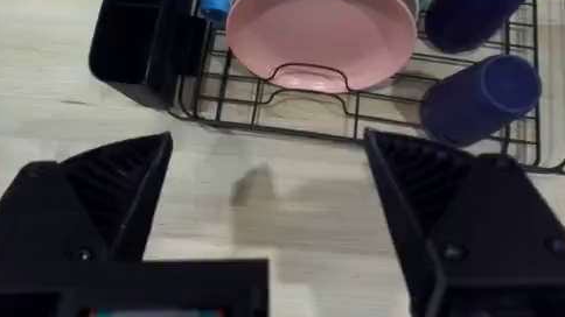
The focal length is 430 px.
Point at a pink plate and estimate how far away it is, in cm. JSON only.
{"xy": [318, 18], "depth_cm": 39.8}
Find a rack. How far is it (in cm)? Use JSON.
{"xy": [231, 100], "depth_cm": 47.6}
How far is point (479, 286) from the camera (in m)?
0.103
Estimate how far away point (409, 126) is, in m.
0.466
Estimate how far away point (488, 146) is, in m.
0.462
